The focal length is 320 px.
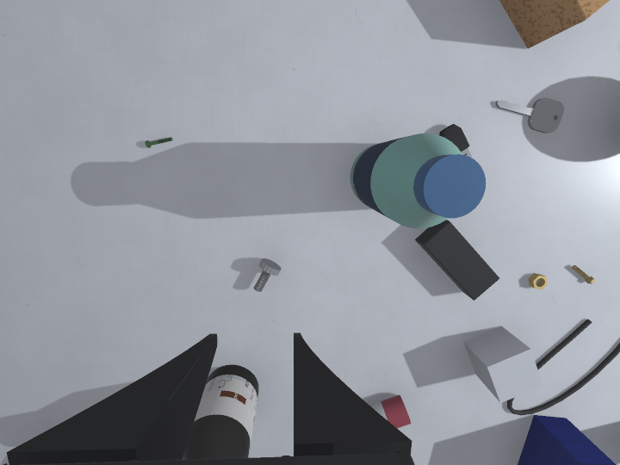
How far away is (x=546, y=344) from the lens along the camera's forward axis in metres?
0.319

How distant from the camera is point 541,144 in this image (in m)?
0.277

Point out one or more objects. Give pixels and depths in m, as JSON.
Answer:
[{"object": "plug", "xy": [456, 138], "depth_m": 0.263}, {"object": "bolt", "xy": [265, 275], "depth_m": 0.277}, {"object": "block", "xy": [457, 258], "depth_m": 0.274}, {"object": "bottle", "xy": [418, 180], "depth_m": 0.158}, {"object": "cube", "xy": [503, 363], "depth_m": 0.275}, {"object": "battery", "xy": [393, 411], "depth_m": 0.302}]

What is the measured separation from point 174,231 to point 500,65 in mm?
307

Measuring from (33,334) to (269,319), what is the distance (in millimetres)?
215

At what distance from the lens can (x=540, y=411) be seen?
331mm

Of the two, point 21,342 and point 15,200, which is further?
point 21,342

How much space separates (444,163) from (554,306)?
0.856 ft

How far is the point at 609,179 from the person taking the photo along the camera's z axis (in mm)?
287

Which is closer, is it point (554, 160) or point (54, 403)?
point (554, 160)

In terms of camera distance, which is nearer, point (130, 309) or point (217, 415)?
point (217, 415)

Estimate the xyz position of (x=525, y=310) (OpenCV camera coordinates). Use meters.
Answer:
(0.209, 0.076, 0.310)

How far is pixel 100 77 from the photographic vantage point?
0.823 feet

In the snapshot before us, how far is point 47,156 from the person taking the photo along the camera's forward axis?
0.261 metres

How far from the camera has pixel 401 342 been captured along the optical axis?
0.311 meters

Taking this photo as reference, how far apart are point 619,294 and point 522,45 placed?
253 mm

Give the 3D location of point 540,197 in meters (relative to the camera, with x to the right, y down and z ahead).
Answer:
(0.207, -0.031, 0.287)

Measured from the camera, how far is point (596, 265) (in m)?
0.304
